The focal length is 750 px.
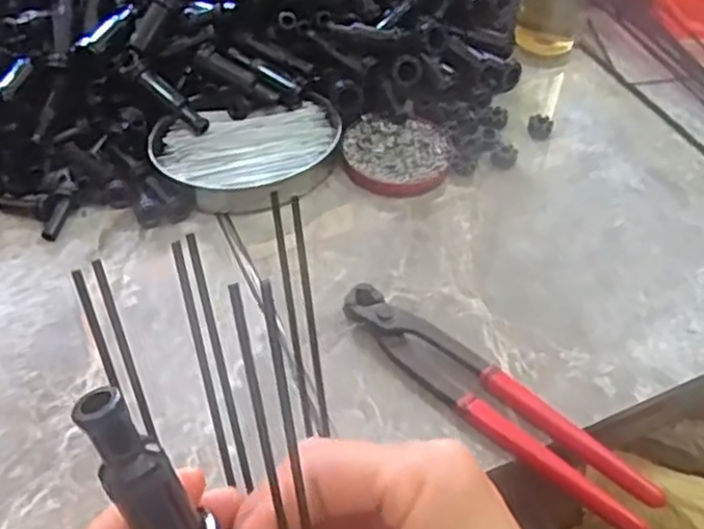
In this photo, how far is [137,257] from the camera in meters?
0.489

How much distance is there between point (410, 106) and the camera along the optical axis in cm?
59.7

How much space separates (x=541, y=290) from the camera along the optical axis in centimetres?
48.5

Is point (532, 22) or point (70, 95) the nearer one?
point (70, 95)

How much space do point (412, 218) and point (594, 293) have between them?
13.0 cm

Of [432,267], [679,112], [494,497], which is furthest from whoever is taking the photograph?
[679,112]

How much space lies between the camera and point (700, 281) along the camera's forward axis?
1.616 feet

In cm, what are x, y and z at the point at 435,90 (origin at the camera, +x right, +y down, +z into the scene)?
(6.7, -13.9, 59.8)

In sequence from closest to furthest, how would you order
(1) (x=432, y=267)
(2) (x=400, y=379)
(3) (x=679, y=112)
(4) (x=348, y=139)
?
(2) (x=400, y=379)
(1) (x=432, y=267)
(4) (x=348, y=139)
(3) (x=679, y=112)

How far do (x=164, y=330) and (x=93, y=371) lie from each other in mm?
47

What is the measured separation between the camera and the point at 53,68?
21.12 inches

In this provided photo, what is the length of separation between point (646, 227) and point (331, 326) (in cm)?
24.1

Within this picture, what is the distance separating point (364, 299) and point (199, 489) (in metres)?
0.222

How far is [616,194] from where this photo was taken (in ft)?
1.791

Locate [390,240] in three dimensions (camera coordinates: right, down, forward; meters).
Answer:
(0.026, -0.017, 0.505)

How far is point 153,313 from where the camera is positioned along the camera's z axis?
459mm

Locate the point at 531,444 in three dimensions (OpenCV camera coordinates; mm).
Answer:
(95, 94, 397)

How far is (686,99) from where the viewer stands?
61.6 cm

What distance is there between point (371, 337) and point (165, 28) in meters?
0.278

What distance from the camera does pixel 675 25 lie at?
0.652 meters

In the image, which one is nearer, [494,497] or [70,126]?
[494,497]

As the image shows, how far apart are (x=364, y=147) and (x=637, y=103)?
0.815 feet
